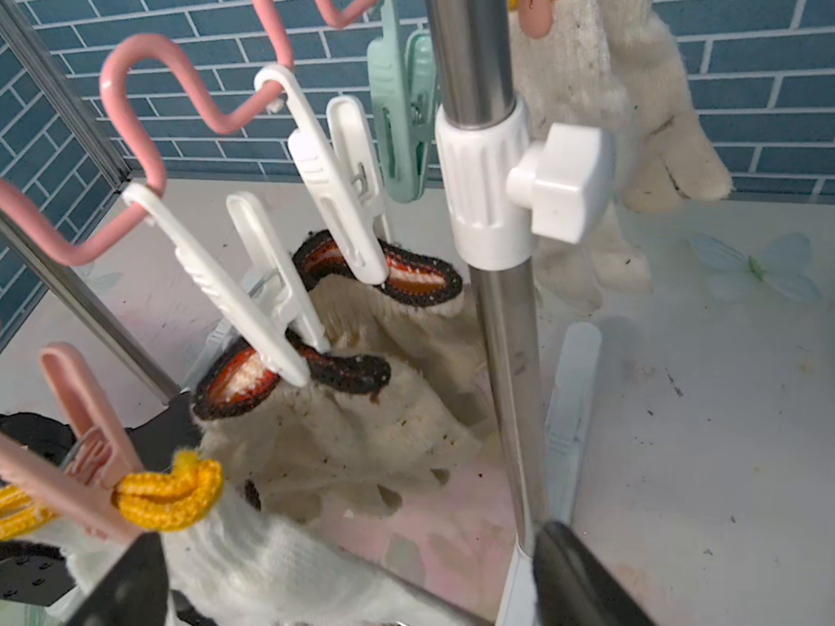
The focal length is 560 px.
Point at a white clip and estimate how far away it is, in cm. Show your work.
Location: (348, 204)
Endpoints: (304, 183), (373, 149)
Span in pixels = √((373 − 304)² + (183 − 149)²) = 77 px
True span ≈ 2.8 cm
Distance from the camera = focal length × true span ÷ span in pixels = 560 × 2.8 ÷ 77 = 20.4 cm
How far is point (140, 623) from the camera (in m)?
0.08
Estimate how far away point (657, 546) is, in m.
0.43
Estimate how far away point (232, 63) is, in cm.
76.4
